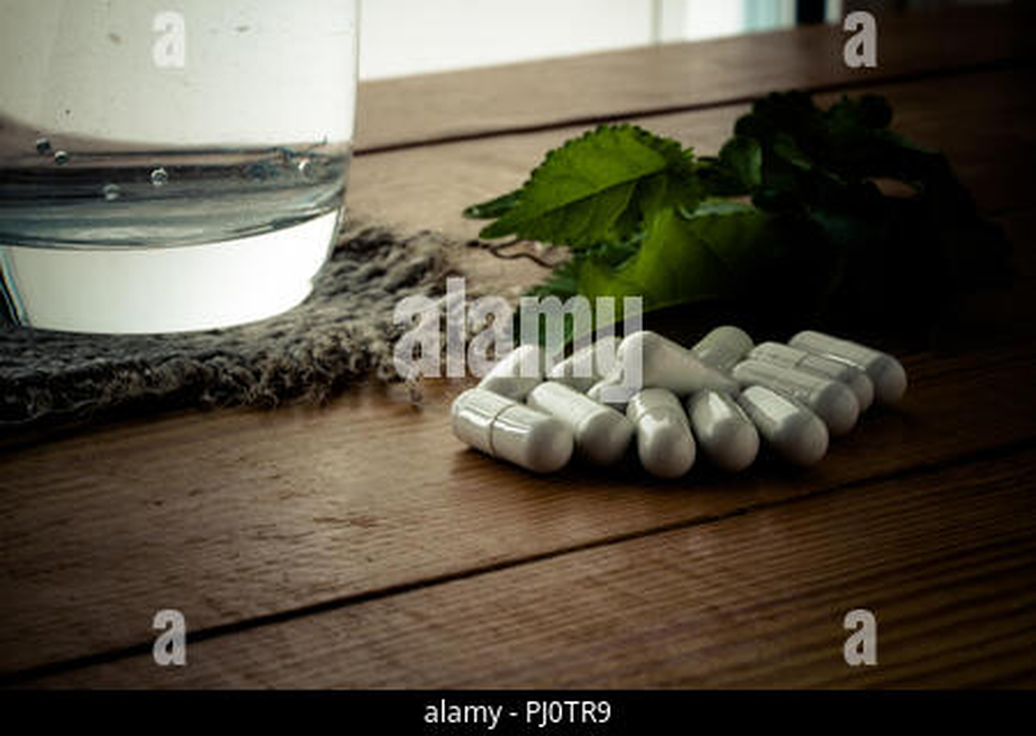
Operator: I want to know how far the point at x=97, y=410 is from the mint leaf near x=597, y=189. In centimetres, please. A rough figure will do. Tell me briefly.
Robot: Close to 10 cm.
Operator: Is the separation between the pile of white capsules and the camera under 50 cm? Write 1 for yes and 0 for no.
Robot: 1
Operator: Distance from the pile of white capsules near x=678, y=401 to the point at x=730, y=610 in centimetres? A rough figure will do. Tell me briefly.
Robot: approx 6 cm
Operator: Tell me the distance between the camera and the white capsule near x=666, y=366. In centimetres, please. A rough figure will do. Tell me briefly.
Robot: 37 cm, roughly.
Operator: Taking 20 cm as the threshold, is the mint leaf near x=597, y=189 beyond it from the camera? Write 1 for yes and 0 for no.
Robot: 1
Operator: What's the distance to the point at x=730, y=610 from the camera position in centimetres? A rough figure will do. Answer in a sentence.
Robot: The depth is 32 cm.
